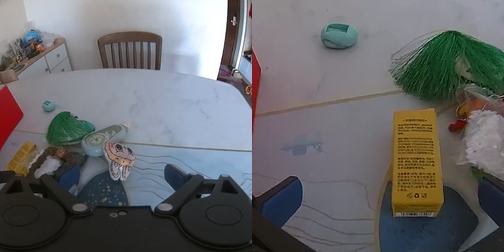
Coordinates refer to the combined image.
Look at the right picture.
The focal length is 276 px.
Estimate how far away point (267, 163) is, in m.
0.21
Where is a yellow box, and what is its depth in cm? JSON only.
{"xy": [417, 162], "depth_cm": 17.5}
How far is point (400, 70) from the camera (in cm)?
26.9
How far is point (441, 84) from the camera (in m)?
0.23
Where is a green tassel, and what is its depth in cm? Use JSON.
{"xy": [449, 67], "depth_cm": 22.7}
